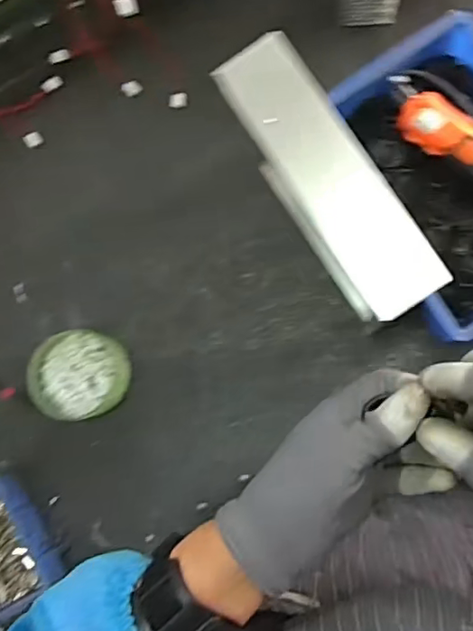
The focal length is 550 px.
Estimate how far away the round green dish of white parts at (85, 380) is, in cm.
64.1
